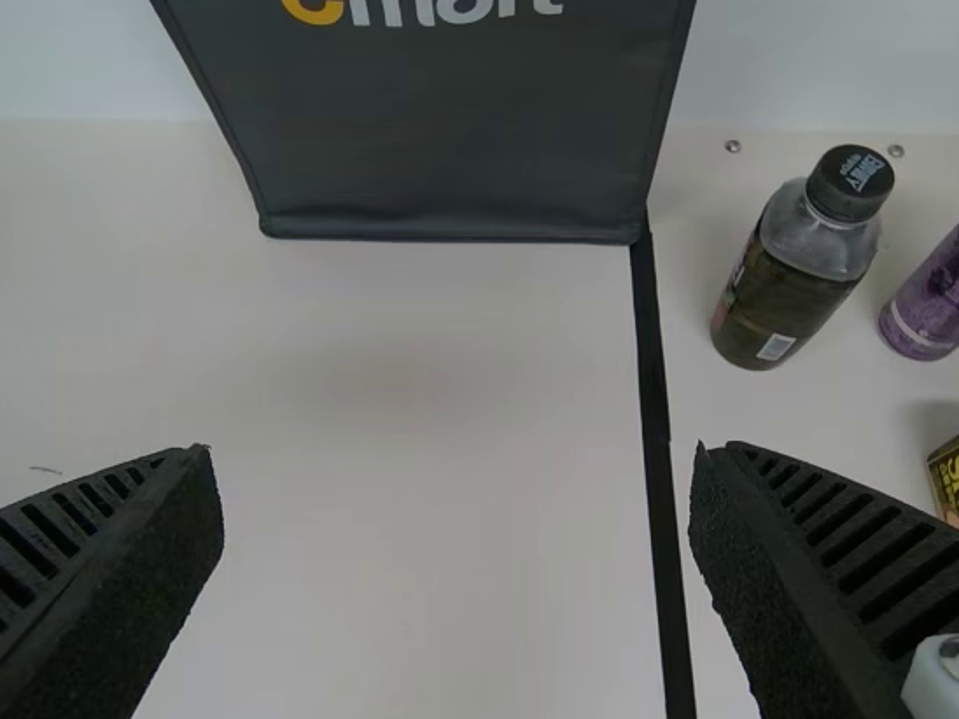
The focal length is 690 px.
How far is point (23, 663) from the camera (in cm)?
6.7
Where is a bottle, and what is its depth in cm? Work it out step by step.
Location: (812, 244)
Edges: (753, 232), (856, 283)
Span in the image = √((856 - 753)² + (283 - 232)²) = 115 px
Real span ≈ 6.5 cm
Distance from the camera = focal length · real span / span in the image = 690 · 6.5 / 115 = 39.0 cm
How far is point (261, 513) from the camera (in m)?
0.448
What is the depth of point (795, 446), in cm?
47.2
